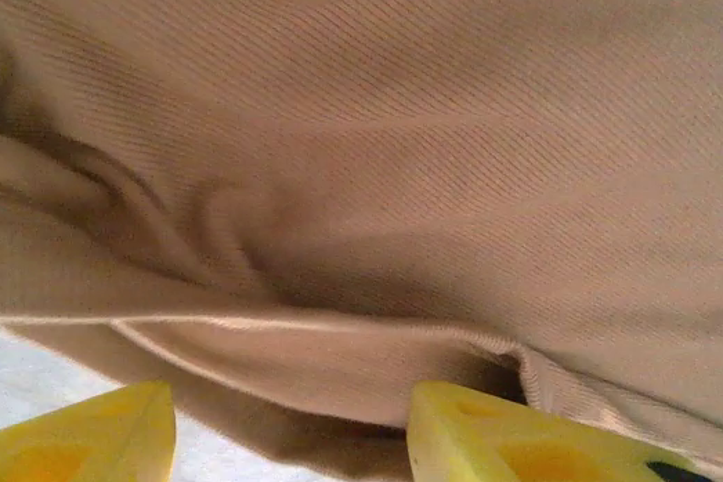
Question: What planar nudge makes the fingers point straight at the cloth at (x=292, y=147)? A rough figure will do. Use a full sentence.
Answer: In the wrist camera view, aligning the jaws with the cloth at (x=292, y=147) takes a move of 0 inches right and 1 inch up.

Question: How far in front of the end effector tip, along its axis, is the cloth at (x=292, y=147)? A rough figure will do. Use a full sentence.
Answer: Looking down the gripper's axis, the fingertips are behind the cloth at (x=292, y=147) by 2 inches.

